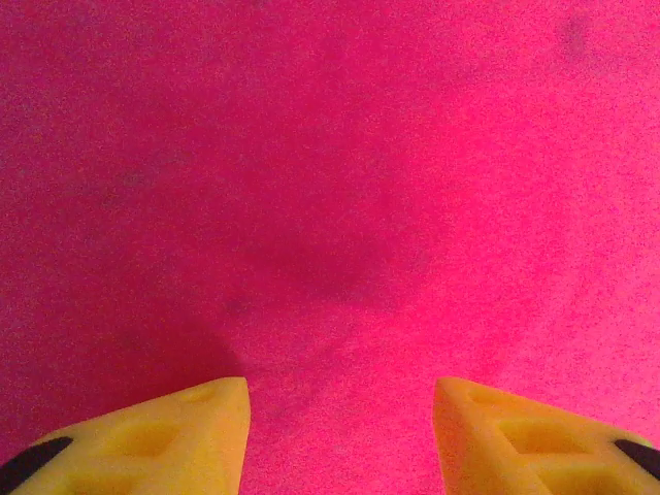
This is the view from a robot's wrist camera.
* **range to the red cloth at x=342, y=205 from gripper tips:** 0.045 m.
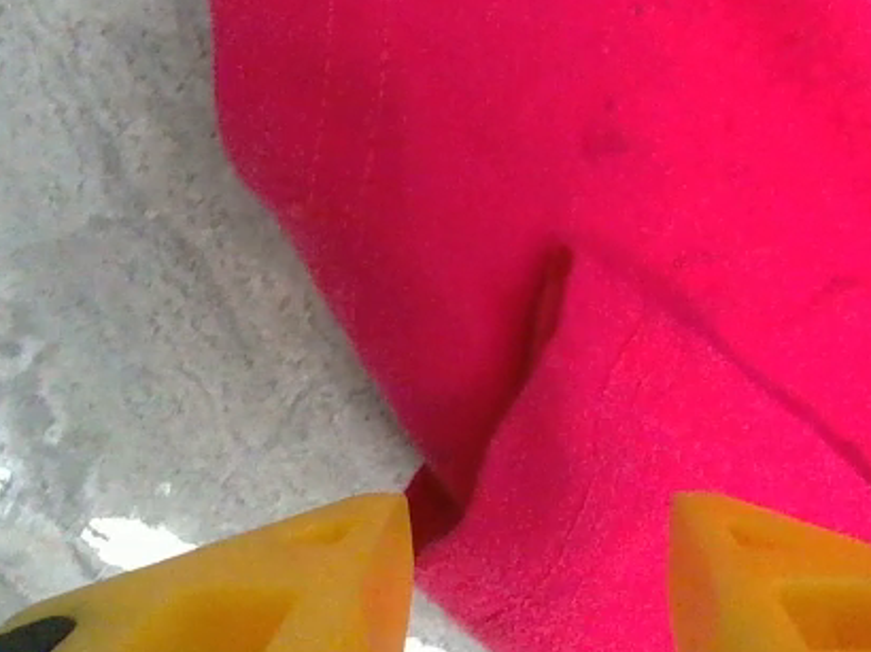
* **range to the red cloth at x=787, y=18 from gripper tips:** 0.093 m.
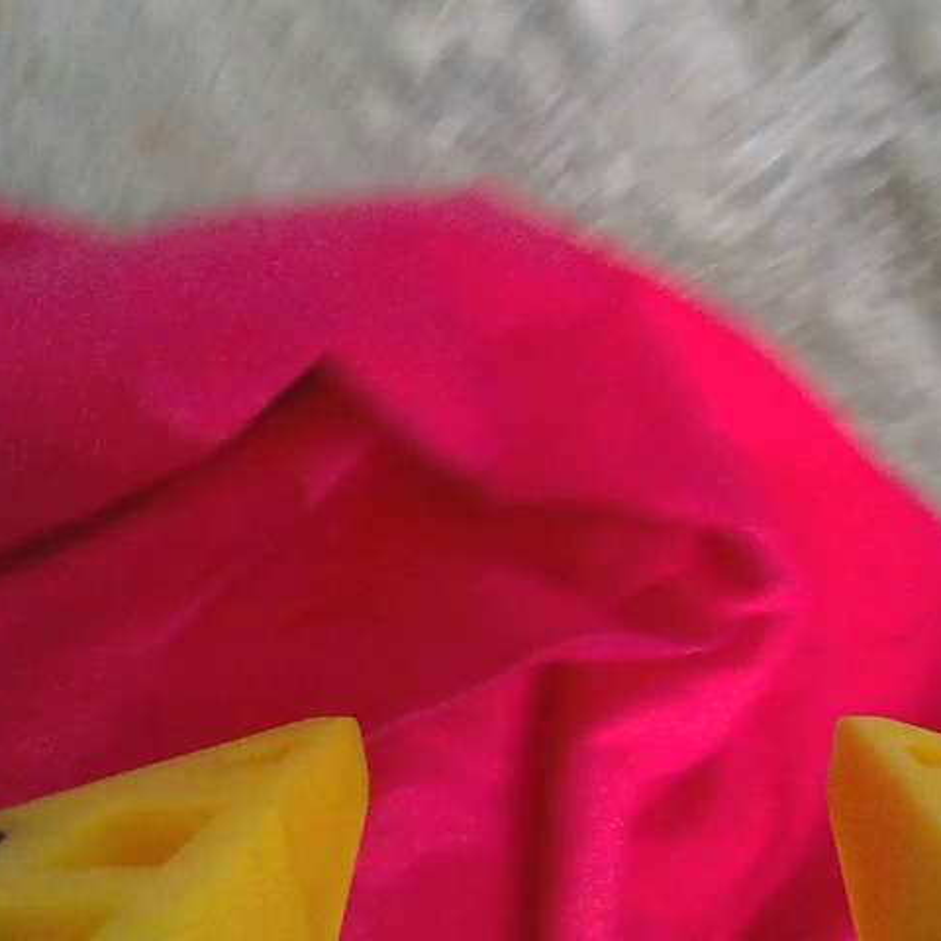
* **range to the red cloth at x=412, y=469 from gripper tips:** 0.083 m.
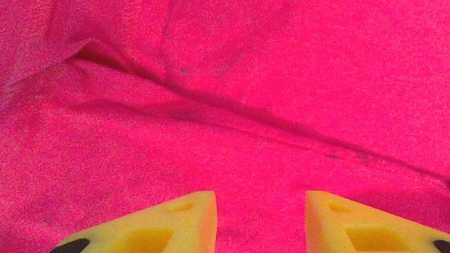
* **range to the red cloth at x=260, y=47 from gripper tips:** 0.094 m.
